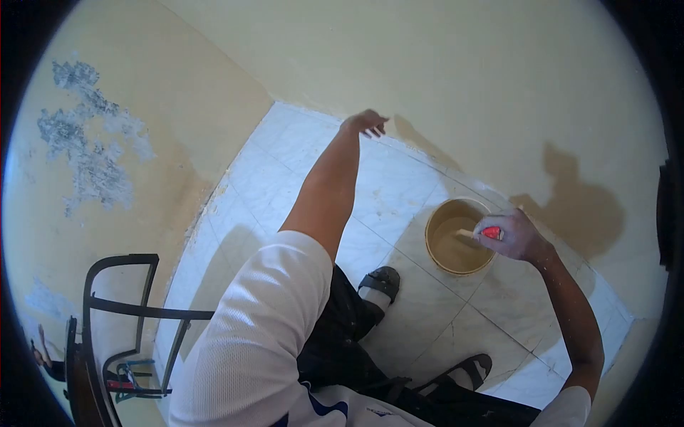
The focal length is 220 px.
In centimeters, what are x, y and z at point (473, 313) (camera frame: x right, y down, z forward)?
(38.9, 28.3, 50.4)

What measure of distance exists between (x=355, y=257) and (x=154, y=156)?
1317mm

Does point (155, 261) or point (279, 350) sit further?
point (155, 261)

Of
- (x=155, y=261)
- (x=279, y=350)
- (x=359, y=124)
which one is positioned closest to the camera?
(x=279, y=350)

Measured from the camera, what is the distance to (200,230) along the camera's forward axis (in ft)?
4.38

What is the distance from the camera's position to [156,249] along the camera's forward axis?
1.23 m

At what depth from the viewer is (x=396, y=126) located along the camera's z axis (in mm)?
705

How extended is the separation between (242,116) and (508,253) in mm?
1575

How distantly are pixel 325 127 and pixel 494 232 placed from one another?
863mm

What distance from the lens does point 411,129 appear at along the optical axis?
2.146 feet

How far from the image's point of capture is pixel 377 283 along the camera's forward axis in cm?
63.8

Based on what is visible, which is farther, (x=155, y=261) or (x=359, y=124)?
(x=155, y=261)

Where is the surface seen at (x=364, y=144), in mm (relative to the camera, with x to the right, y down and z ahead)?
(104, -294, 872)

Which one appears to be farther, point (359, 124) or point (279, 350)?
point (359, 124)

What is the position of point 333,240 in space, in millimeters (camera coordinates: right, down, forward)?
(-8, 30, 265)

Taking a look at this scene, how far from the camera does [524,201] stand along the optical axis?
49.2 cm

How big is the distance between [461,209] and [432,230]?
4.28 inches

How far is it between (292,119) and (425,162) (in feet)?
2.66

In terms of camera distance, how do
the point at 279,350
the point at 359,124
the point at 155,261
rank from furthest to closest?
the point at 155,261, the point at 359,124, the point at 279,350

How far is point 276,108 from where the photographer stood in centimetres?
128.6

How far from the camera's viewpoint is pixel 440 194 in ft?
2.17

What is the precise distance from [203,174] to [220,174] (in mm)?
128

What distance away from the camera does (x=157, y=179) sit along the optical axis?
1053 mm
